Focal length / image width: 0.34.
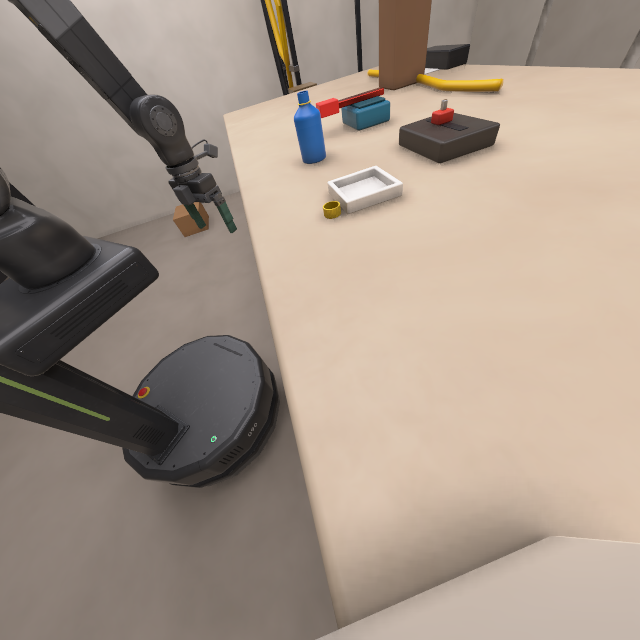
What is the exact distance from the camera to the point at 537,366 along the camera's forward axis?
0.712 feet

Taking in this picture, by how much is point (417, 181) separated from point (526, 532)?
52.1cm

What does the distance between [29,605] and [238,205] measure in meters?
2.782

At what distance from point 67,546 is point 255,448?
0.786 metres

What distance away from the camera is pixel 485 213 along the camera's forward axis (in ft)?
1.217

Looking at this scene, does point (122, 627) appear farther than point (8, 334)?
Yes

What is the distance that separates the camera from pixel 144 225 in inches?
106.36

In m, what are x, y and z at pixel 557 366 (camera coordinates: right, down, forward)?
(0.209, 0.041, 0.214)

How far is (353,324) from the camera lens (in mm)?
285

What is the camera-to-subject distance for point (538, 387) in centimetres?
20.6

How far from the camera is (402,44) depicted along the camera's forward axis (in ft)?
2.985

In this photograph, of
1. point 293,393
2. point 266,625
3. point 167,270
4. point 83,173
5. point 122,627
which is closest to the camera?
point 293,393

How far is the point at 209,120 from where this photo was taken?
2.313 m

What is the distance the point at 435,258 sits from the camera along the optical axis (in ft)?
1.080

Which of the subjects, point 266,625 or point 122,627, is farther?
point 122,627

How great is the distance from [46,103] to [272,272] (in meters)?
3.134

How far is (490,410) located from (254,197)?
60.3 cm

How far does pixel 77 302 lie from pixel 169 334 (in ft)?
3.795

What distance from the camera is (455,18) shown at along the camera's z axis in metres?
2.319

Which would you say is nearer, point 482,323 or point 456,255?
point 482,323

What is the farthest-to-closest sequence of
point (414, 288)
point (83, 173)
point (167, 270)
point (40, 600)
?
point (83, 173), point (167, 270), point (40, 600), point (414, 288)

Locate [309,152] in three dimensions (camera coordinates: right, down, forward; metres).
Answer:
(-0.027, -0.429, 0.622)

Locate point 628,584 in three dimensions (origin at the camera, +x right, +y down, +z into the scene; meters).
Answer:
(0.096, 0.082, 0.075)
